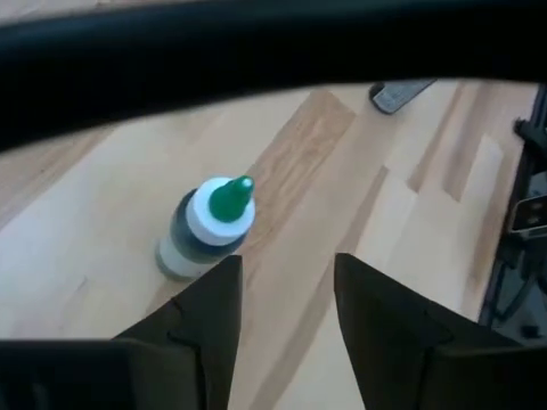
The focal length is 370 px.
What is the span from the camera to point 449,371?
0.174ft

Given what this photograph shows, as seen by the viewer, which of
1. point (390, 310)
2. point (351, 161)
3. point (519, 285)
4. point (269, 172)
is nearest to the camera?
point (390, 310)

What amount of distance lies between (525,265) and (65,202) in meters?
0.40

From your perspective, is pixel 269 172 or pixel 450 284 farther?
pixel 450 284

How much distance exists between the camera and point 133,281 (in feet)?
0.74

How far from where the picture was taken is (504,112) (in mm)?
455

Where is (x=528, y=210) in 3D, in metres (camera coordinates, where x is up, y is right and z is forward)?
(-0.005, 0.247, 0.367)

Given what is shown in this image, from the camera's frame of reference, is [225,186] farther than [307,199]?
No

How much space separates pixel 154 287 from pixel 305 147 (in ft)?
0.55

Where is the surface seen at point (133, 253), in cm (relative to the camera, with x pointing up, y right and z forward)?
(-3.1, -9.0, 23.2)

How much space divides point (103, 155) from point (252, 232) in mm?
116

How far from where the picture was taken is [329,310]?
0.908 ft

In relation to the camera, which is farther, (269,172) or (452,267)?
(452,267)

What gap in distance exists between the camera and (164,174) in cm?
25.6

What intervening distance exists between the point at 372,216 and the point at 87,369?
0.30 meters

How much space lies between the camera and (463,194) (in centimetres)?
37.6

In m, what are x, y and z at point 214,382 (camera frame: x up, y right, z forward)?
(-0.035, -0.011, 0.071)

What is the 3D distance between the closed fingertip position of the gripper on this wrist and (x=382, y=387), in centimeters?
4.2

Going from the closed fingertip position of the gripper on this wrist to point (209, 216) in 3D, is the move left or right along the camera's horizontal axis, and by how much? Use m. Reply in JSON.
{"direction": "left", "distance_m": 0.033}

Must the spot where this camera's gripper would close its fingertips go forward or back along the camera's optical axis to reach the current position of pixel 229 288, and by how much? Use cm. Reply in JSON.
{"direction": "back", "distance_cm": 2.7}

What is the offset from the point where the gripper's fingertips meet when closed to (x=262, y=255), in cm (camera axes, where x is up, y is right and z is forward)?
(-1.7, -1.4, 15.9)

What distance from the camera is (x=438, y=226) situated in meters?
0.35

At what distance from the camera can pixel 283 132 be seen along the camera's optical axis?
0.31 m

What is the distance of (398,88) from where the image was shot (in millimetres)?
338

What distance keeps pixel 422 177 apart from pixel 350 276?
0.30 m

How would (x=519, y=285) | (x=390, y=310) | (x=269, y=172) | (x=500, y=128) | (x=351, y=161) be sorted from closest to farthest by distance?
(x=390, y=310) → (x=269, y=172) → (x=351, y=161) → (x=519, y=285) → (x=500, y=128)
